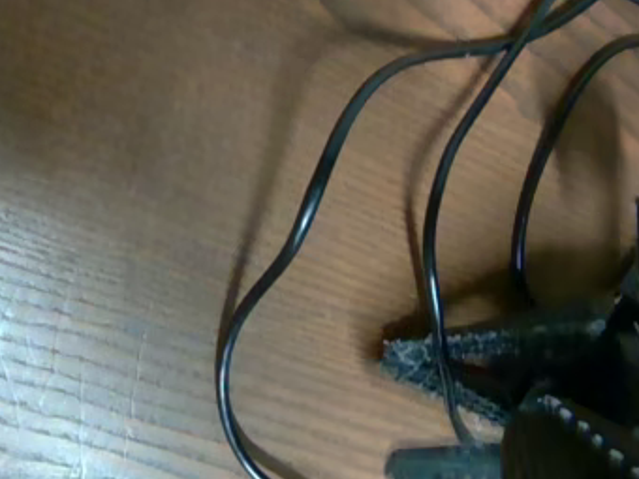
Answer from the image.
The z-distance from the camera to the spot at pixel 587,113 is 10.7 inches.
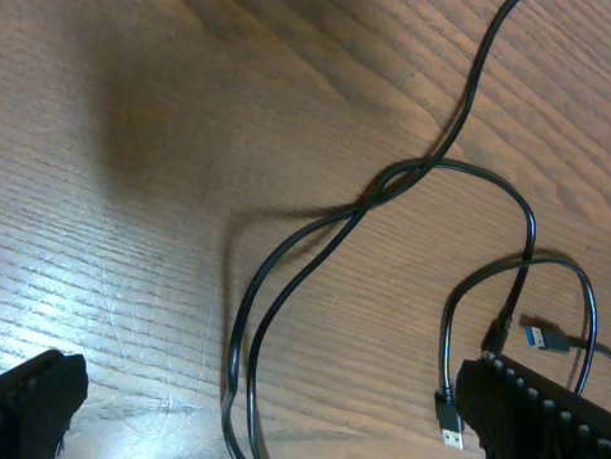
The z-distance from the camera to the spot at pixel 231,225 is 8.2 inches.
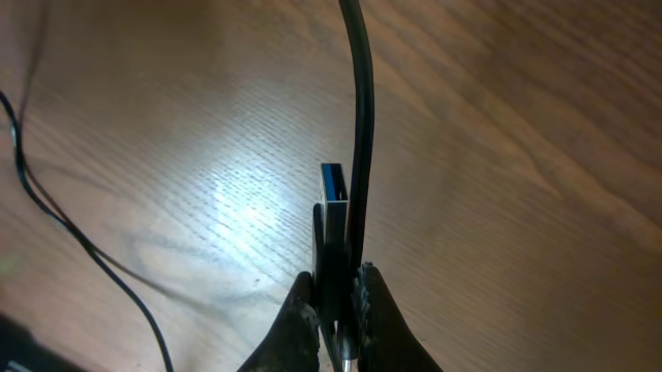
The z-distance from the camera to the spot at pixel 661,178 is 8.7 inches.
